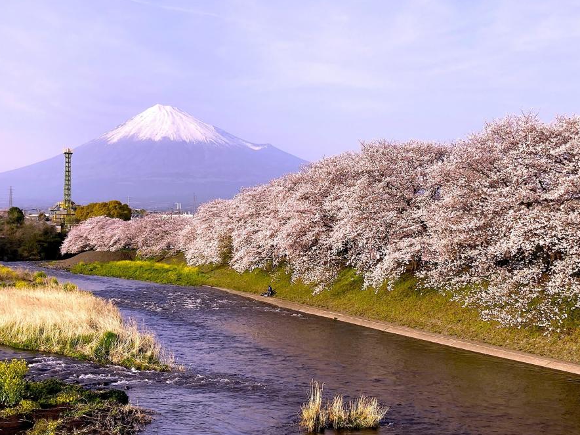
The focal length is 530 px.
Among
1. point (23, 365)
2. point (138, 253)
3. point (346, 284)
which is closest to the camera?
point (23, 365)

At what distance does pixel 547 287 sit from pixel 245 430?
17305 mm

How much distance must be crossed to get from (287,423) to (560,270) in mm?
16027

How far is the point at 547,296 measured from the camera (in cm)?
2642

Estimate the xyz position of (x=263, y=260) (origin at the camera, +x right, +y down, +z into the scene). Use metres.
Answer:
(-2.48, 3.98, 49.84)

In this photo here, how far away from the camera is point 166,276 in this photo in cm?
6065

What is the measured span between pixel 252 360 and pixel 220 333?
6677mm

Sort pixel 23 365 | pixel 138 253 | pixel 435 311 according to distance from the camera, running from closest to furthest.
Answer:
pixel 23 365 < pixel 435 311 < pixel 138 253

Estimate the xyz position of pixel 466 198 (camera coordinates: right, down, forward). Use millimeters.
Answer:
(9945, -1068, 29804)

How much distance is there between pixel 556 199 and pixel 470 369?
32.0 ft

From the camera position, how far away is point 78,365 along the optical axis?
2224 cm

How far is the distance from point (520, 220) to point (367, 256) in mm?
13104

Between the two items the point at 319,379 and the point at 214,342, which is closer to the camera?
the point at 319,379

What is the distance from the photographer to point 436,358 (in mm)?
24573

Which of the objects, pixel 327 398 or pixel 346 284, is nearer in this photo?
pixel 327 398

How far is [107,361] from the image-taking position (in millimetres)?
22754

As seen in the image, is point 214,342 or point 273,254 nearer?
point 214,342

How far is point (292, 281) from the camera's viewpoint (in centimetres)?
4400

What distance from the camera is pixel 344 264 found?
4216 cm

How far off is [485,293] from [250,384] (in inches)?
557

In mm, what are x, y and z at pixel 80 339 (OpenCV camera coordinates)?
(-9680, 5637, 24828)

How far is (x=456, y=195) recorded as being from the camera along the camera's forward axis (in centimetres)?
3014

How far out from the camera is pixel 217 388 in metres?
19.8
